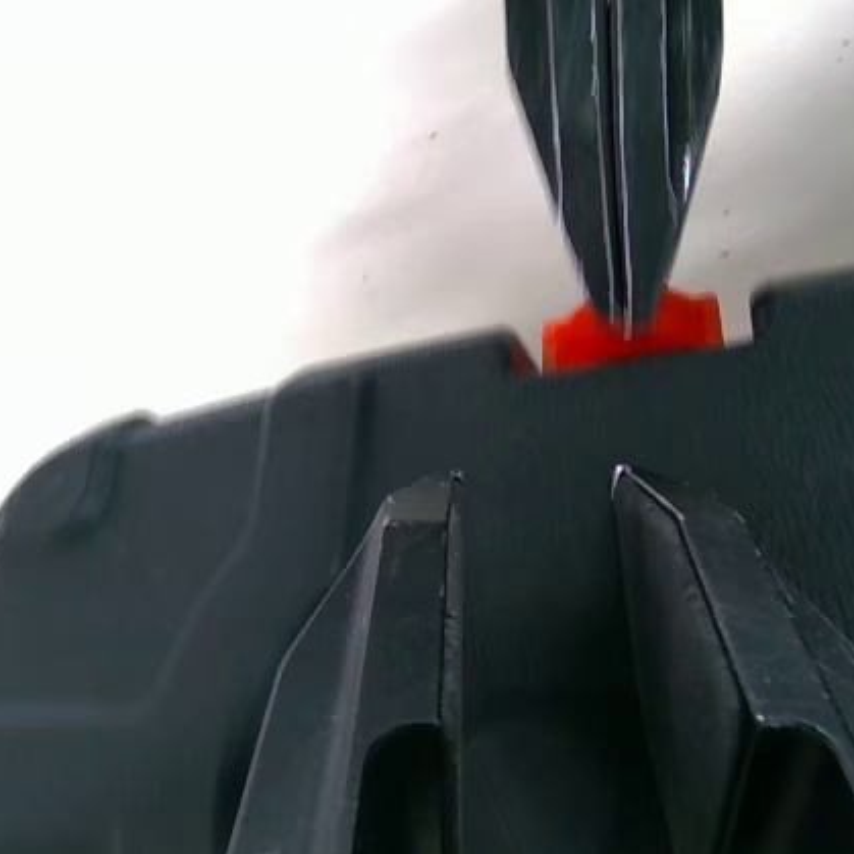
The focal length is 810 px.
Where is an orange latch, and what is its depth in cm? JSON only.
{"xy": [636, 343], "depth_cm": 11.5}
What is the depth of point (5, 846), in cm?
10.3
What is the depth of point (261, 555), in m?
0.11
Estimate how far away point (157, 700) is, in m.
0.11
